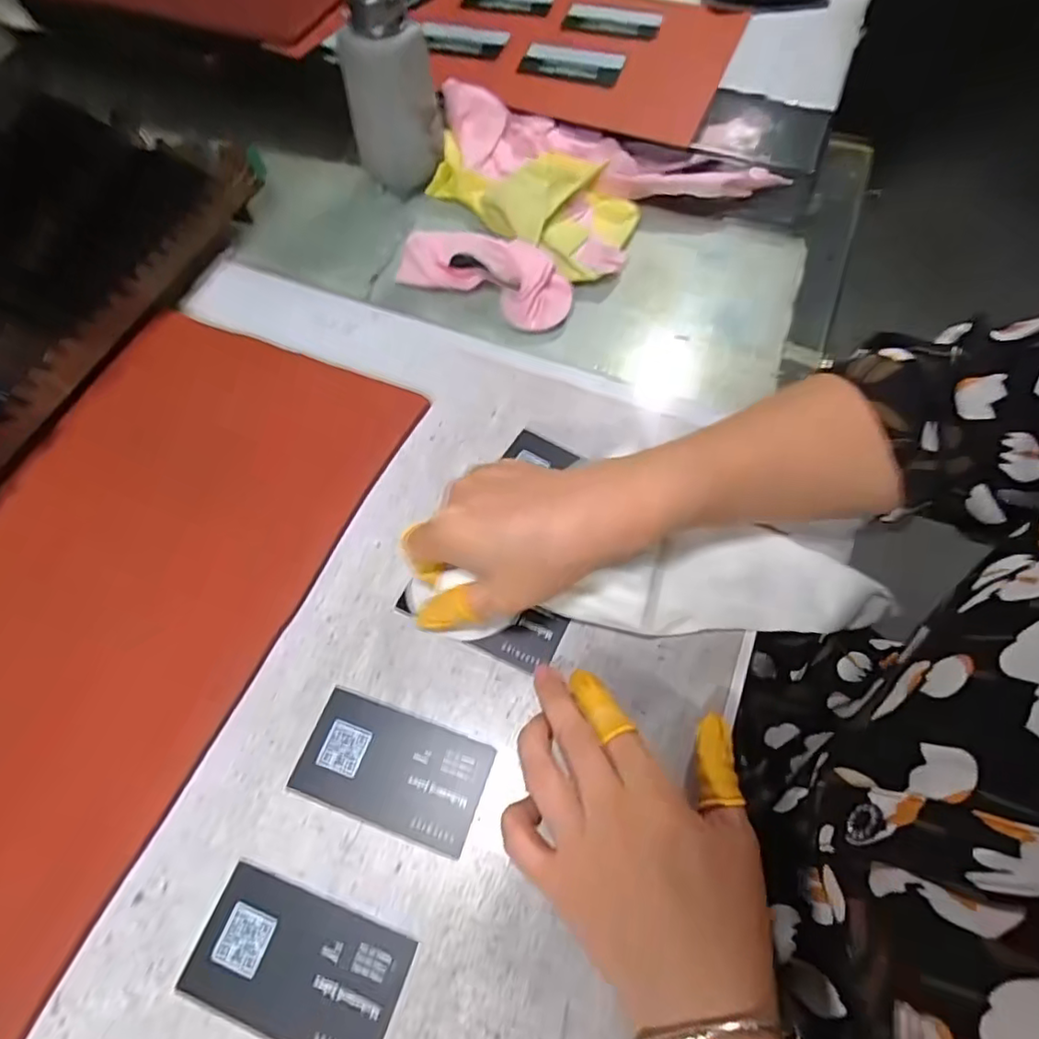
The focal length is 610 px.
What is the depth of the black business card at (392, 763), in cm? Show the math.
Edges: (310, 736), (478, 805)
True span ≈ 8.6 cm
Span in the image = √((478 − 310)² + (805 − 736)²) = 182 px
Distance from the camera = focal length × true span / span in the image = 610 × 8.6 / 182 = 28.8 cm
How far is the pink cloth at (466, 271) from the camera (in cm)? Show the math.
Edges: (405, 240), (571, 305)
True span ≈ 12.4 cm
Span in the image = √((571 − 405)² + (305 − 240)²) = 178 px
Distance from the camera = focal length × true span / span in the image = 610 × 12.4 / 178 = 42.5 cm
